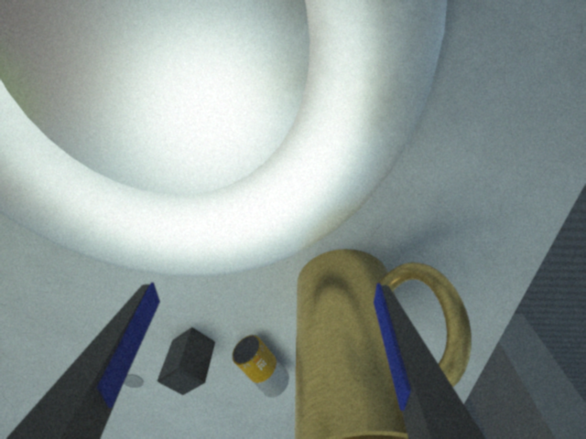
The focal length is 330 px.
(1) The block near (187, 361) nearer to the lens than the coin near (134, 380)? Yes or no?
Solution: yes
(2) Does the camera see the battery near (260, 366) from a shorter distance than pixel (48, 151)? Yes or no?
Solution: no
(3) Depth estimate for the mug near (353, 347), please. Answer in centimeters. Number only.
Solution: 15.8
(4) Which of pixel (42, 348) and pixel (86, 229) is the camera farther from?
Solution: pixel (42, 348)
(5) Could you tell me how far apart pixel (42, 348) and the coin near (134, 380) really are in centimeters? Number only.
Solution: 8.1
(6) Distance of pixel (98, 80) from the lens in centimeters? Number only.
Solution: 16.1
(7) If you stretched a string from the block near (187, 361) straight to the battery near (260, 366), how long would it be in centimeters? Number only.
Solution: 5.4
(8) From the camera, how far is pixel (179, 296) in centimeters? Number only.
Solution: 24.8
